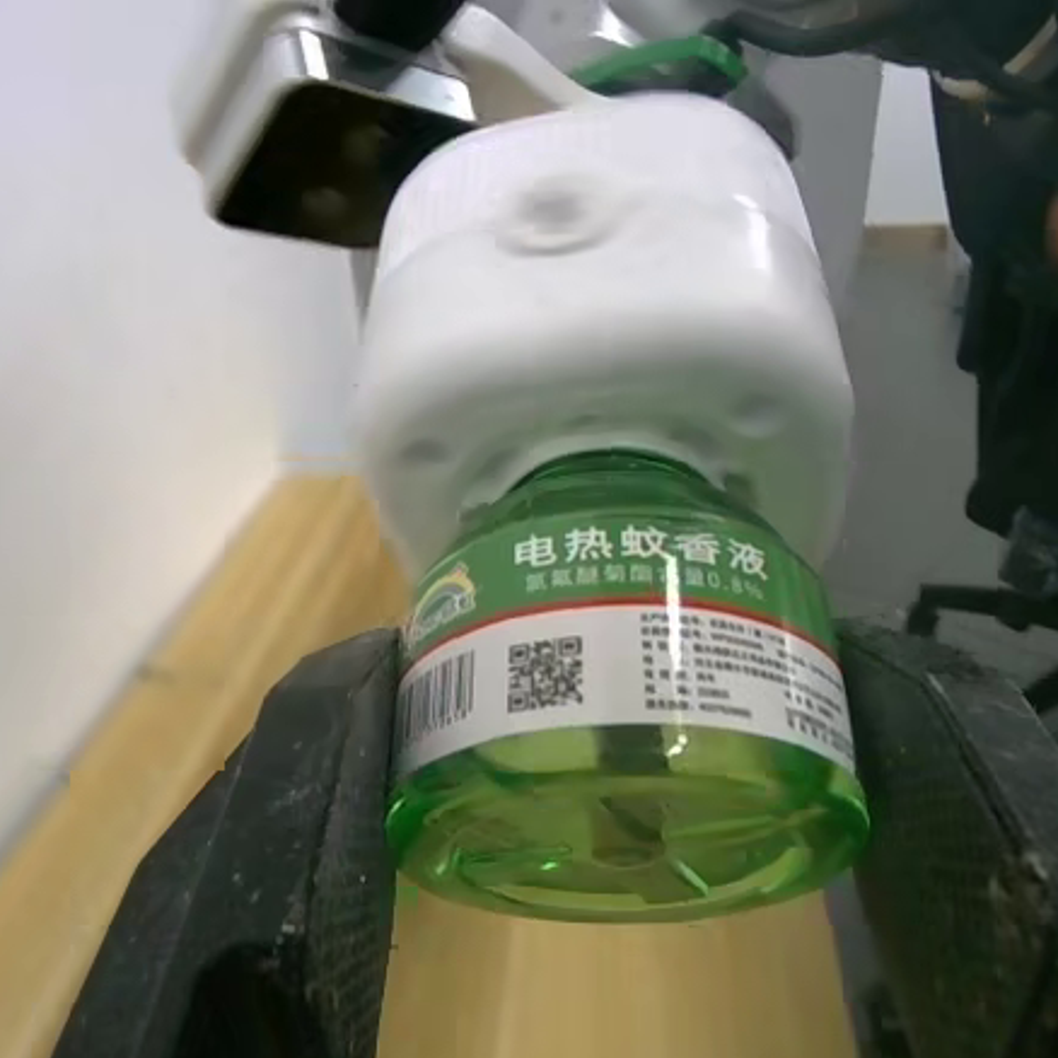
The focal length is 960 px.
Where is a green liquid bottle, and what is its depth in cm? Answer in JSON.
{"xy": [621, 723], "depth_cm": 6.7}
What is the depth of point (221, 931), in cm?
5.7
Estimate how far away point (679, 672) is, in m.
0.069
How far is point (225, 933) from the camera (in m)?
0.057
